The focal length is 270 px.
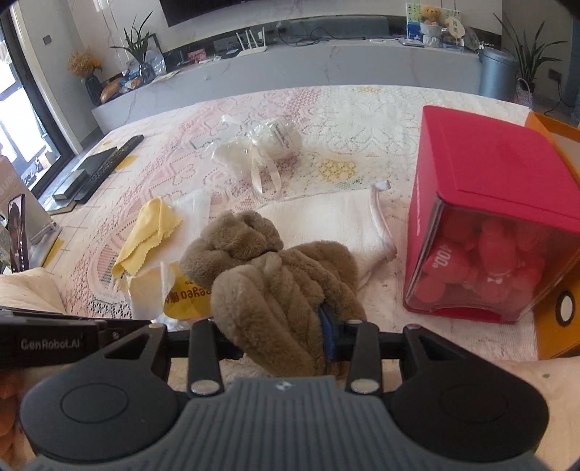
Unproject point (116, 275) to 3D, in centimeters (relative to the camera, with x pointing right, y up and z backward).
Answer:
(-20.2, -3.8, -27.4)

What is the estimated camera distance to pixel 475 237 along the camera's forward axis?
4.90 inches

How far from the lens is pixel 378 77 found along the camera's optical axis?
137.0 centimetres

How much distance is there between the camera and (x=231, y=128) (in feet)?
1.475

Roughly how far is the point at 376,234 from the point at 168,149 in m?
0.419

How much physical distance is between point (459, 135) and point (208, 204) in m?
0.268

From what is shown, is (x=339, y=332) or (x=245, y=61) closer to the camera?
(x=339, y=332)

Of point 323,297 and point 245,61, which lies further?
point 245,61

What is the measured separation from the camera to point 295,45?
4.495 feet

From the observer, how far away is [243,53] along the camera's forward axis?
4.733 feet

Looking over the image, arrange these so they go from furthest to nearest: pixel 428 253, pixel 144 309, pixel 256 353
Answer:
1. pixel 144 309
2. pixel 428 253
3. pixel 256 353

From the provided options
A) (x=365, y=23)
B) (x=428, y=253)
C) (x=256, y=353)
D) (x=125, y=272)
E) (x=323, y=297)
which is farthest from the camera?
(x=365, y=23)

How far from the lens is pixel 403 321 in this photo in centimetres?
19.1

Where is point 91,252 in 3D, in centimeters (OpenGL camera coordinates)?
(-28.0, -1.2, -31.4)

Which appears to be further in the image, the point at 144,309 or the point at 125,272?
the point at 125,272

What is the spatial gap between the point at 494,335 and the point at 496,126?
16.3 centimetres

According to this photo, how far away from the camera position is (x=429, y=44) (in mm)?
1160

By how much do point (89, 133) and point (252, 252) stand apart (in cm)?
286.6

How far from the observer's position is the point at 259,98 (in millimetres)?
527

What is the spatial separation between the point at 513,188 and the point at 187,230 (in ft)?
0.982

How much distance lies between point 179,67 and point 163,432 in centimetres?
232.3

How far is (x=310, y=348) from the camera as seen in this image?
0.351ft

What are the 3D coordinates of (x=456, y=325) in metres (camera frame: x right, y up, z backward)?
(0.133, -0.065, -0.178)
